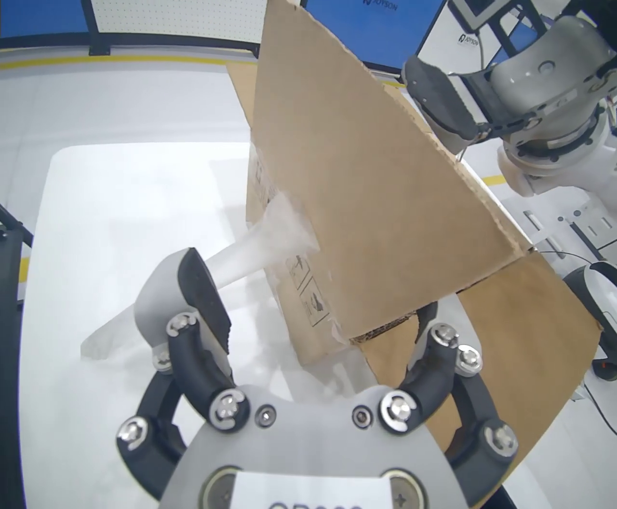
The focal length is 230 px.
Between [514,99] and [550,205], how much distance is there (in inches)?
119.27

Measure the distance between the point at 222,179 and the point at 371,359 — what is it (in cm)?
38.1

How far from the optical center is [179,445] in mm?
69

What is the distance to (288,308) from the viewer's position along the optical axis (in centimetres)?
27.6

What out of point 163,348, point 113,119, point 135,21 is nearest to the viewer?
point 163,348

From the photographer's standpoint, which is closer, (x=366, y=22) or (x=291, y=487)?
(x=291, y=487)

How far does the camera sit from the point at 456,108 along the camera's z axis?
0.377ft

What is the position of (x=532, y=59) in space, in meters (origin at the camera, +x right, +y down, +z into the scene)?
(0.123, -0.110, 0.113)

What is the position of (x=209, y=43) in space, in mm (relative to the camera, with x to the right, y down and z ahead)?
(-816, -1649, 1689)

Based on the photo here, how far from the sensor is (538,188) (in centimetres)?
22.4

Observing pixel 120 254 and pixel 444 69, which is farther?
pixel 444 69

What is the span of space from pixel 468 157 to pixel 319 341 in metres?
2.586

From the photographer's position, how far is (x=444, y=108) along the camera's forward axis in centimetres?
11.2

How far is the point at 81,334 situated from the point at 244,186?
30.5 cm

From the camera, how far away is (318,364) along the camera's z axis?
29.9cm

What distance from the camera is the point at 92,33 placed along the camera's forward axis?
1330mm

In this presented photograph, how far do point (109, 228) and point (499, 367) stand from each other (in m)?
0.474

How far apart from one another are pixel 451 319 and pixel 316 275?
0.103m

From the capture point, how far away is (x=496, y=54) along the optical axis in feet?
8.530

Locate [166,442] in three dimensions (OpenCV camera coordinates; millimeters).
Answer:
(-44, 56, 65)

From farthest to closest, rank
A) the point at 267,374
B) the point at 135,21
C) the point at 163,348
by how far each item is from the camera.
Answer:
the point at 135,21 > the point at 267,374 > the point at 163,348

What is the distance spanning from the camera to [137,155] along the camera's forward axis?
1.245ft

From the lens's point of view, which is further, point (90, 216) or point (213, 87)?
point (213, 87)
